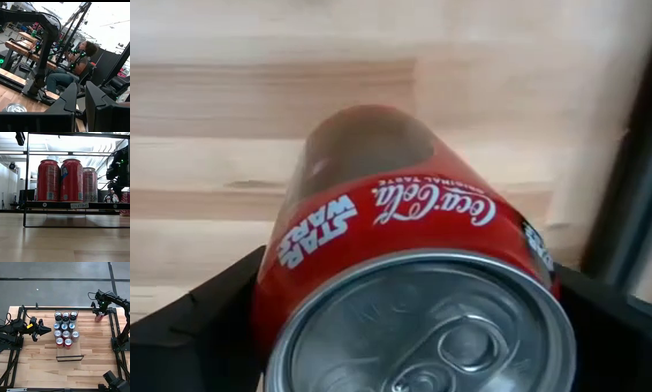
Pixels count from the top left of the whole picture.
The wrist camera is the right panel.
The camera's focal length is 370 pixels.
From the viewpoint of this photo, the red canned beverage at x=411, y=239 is 6.0cm away.
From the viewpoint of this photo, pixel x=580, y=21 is 15.6cm away.
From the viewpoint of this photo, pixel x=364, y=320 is 6.3cm away.
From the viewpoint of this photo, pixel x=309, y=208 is 7.2cm away.
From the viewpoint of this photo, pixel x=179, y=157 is 16.6cm away.
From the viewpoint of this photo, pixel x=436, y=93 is 16.4cm away.
